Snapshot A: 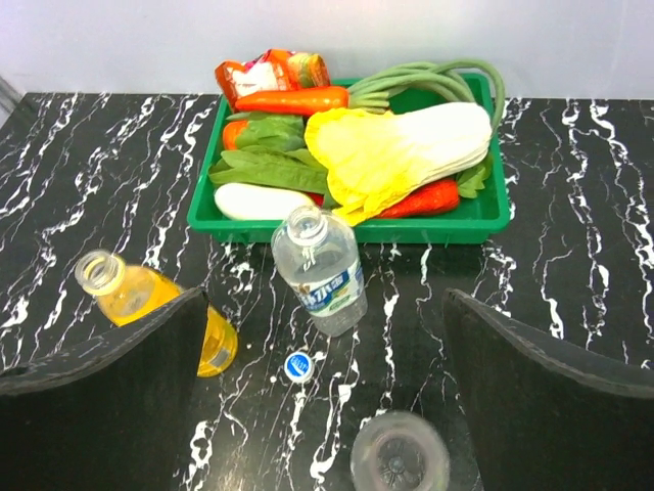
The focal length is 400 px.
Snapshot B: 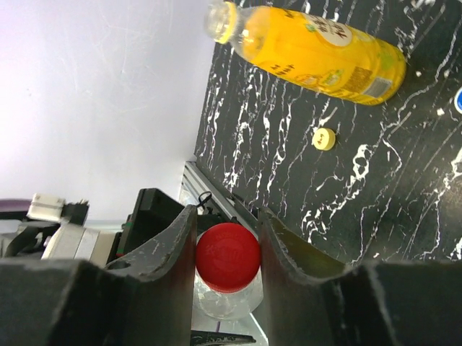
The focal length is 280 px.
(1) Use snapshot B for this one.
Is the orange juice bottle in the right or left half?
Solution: right
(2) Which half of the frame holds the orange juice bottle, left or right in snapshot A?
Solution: left
